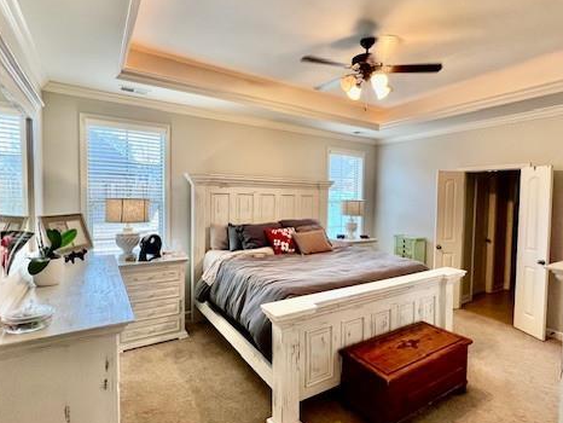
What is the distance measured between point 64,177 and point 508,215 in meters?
6.31

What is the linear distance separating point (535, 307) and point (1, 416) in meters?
4.35

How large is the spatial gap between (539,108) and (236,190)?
144 inches

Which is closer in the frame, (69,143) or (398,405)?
(398,405)

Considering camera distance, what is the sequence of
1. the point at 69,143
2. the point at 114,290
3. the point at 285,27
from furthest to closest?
1. the point at 69,143
2. the point at 285,27
3. the point at 114,290

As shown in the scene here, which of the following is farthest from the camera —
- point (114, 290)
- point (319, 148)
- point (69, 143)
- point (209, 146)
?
point (319, 148)

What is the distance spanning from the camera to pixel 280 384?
2021mm

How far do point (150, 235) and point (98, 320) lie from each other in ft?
8.44

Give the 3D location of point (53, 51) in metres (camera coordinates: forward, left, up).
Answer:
(2.66, 1.73, 1.23)

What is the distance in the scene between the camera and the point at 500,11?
2.13 m

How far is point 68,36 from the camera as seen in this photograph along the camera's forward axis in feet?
7.88

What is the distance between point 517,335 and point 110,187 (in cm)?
477

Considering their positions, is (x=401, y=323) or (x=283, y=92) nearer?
(x=401, y=323)

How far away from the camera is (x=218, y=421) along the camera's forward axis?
7.24ft

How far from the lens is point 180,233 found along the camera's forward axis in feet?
13.3

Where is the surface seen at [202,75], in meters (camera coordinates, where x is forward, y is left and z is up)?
(3.48, 0.81, 1.42)

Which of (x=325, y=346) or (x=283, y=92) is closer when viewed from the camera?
(x=325, y=346)

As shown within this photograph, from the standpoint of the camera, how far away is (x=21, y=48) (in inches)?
93.8

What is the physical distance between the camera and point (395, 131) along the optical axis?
4.87 meters

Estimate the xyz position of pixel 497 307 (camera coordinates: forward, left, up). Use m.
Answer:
(4.30, -3.04, -1.35)

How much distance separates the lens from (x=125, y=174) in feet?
12.5

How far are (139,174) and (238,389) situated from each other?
2.56m

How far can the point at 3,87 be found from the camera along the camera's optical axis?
5.28 ft
